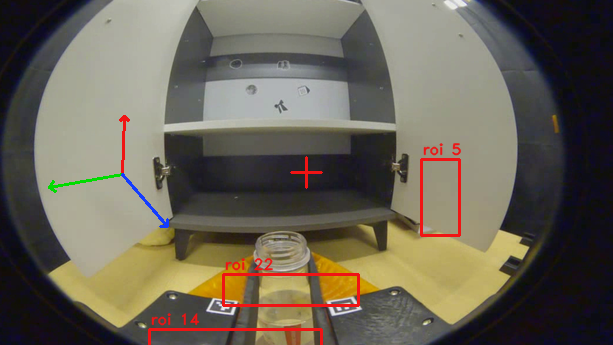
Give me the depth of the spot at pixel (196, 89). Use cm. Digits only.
44.9
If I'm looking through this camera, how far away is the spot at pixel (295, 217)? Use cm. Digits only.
40.2
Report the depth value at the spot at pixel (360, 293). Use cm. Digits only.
8.5
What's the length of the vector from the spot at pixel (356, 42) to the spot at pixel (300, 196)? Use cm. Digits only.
61.4
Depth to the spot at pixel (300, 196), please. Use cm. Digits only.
55.1
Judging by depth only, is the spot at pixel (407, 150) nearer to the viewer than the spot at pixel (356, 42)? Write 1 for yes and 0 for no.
1
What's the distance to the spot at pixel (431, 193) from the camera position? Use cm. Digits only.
29.2
